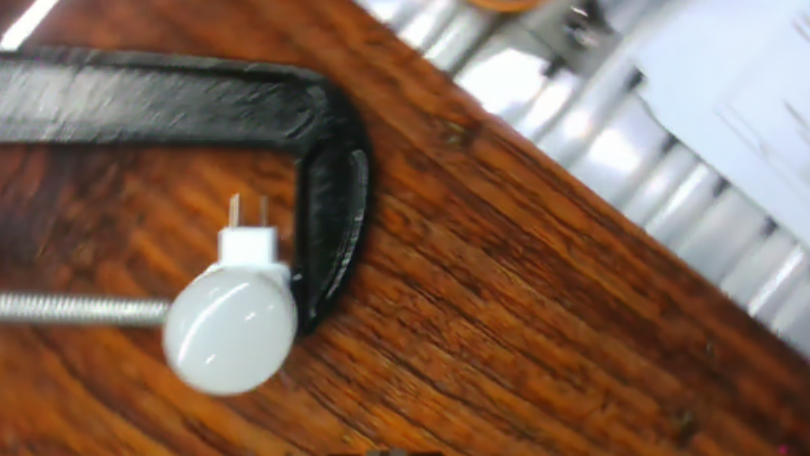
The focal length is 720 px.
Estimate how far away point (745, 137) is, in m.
0.410
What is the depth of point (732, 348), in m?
0.420
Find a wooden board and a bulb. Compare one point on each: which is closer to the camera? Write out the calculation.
Wooden board: at (528, 348), depth ≈ 40.7 cm
Bulb: at (231, 318), depth ≈ 28.3 cm
Depths: 28.3 < 40.7
Answer: bulb
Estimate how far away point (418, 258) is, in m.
0.396
